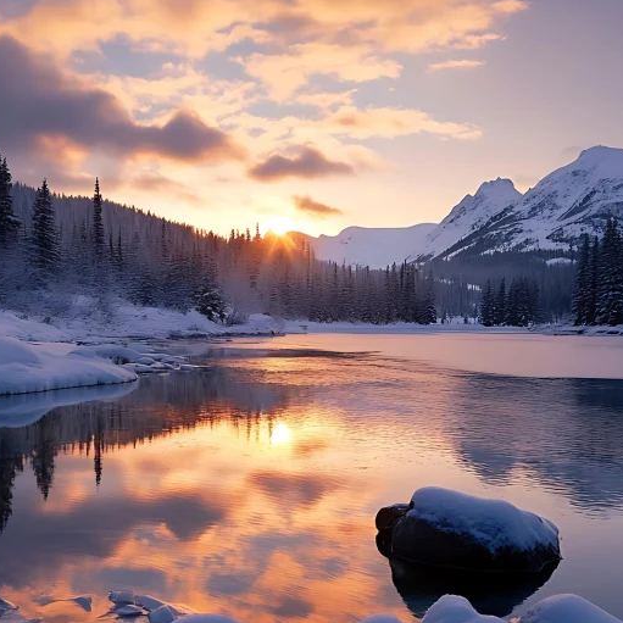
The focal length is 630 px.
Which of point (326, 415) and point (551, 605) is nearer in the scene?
point (551, 605)

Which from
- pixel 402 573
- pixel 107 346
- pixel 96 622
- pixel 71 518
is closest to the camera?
pixel 96 622

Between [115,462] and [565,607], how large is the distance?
9.56 m

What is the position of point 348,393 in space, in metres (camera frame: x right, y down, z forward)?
(1.43, 3.30, 24.90)

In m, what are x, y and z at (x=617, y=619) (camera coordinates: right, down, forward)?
(2.89, 2.93, 5.92)

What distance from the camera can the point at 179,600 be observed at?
21.0ft

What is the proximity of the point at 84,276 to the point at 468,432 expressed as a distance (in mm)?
68981

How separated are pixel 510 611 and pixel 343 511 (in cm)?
375

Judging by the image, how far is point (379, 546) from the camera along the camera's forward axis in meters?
8.44

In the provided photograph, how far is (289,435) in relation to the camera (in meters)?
16.3

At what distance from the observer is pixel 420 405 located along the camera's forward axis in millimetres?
21671

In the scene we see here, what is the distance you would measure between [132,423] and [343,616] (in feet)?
40.6

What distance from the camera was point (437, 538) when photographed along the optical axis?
7.96 metres

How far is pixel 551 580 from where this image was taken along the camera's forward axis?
762 cm

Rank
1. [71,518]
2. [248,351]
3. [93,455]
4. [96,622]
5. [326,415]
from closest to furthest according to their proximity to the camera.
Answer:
[96,622] → [71,518] → [93,455] → [326,415] → [248,351]

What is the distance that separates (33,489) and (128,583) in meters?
4.66

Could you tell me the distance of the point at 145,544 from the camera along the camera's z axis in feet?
26.5

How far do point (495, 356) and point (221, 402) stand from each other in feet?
94.4

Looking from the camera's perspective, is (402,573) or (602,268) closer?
(402,573)

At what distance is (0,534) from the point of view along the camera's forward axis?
8.10 m

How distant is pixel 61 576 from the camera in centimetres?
682

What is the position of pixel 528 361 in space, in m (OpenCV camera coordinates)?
(13.77, 3.32, 41.10)

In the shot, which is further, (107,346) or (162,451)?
(107,346)
